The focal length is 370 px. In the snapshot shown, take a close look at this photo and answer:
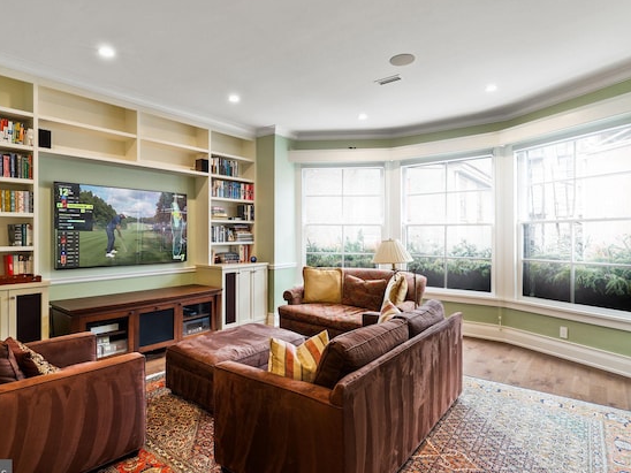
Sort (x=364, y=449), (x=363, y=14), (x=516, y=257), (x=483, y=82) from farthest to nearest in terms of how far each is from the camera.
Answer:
(x=516, y=257) → (x=483, y=82) → (x=363, y=14) → (x=364, y=449)

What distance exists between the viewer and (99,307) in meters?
3.38

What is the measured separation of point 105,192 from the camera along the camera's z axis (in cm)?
395

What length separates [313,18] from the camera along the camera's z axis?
2.58 m

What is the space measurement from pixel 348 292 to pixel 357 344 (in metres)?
2.72

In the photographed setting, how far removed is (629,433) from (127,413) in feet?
10.3

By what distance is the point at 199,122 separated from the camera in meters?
4.66

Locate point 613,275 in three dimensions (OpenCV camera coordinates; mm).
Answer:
(2856, 378, 3719)

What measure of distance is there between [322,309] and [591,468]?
2.58 metres

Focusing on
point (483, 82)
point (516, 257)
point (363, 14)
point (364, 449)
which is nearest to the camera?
point (364, 449)

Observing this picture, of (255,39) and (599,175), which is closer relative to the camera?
(255,39)

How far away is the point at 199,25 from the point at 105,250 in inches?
100

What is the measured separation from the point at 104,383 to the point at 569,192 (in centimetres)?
453

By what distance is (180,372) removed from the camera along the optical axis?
9.41 ft

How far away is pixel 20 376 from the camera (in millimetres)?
1791

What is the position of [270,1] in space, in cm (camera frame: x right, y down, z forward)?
(-29, -149, 238)

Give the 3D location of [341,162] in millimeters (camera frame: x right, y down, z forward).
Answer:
(367, -1063, 5440)

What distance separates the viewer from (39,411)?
1.74 meters

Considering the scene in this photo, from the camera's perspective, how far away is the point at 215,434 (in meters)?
2.00

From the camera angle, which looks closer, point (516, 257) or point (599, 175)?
point (599, 175)

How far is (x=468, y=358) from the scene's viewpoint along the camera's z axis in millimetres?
4022

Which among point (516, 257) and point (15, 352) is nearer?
point (15, 352)

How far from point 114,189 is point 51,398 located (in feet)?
9.06
